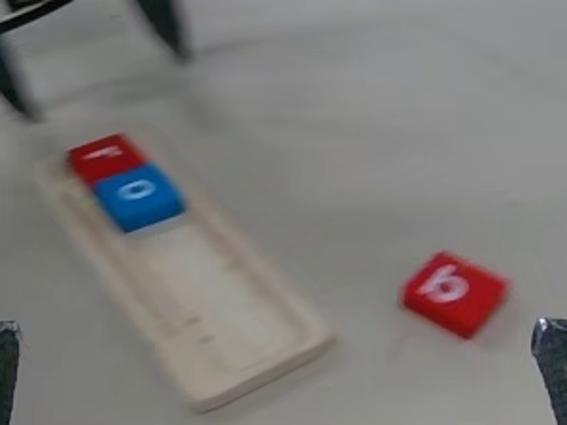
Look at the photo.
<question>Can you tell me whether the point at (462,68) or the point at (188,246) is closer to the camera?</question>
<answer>point at (188,246)</answer>
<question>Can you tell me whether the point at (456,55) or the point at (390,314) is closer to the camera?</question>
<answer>point at (390,314)</answer>
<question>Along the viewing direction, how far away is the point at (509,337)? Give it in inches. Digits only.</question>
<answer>10.9</answer>
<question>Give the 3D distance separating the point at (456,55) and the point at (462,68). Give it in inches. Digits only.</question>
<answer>0.6</answer>
